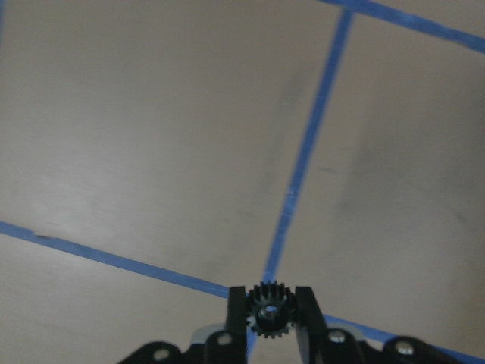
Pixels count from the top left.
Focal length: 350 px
- What width must the gripper clear to close on the small black toothed bearing gear (centimeters)?
- 1.8 cm
